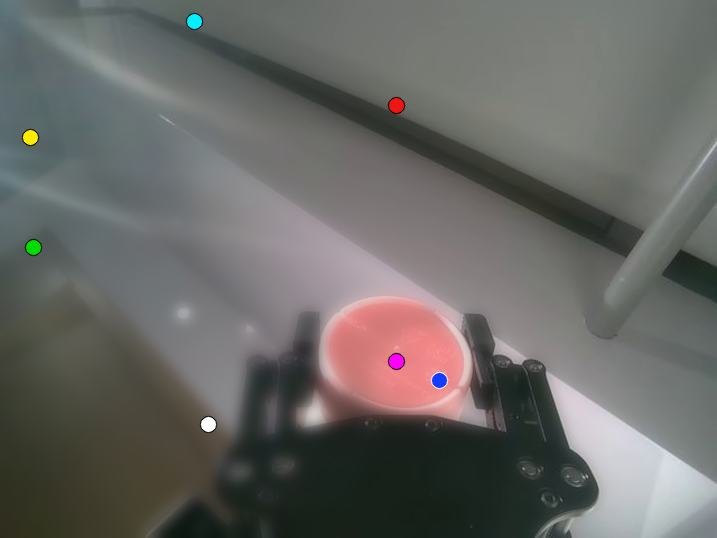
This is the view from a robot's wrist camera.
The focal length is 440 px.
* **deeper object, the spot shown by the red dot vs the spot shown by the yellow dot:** the spot shown by the yellow dot
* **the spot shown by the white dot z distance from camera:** 43.0 inches
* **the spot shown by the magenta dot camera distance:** 5.9 inches
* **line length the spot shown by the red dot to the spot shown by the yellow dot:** 58.2 inches
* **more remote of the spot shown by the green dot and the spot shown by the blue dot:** the spot shown by the green dot
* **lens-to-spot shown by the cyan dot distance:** 56.9 inches
